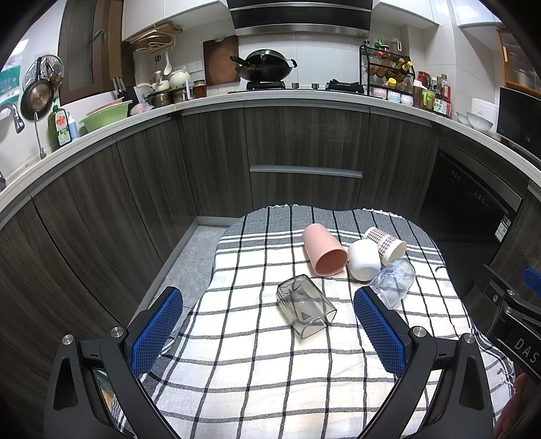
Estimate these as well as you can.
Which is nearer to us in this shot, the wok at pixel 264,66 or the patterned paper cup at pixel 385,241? the patterned paper cup
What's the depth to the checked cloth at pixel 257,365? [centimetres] 27.2 centimeters
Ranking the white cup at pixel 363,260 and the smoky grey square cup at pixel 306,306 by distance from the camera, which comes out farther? the white cup
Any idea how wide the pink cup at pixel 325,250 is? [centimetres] 6.8 centimeters
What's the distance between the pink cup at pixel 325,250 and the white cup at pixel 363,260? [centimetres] 8.1 centimeters
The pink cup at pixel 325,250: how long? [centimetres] 12.1 centimeters
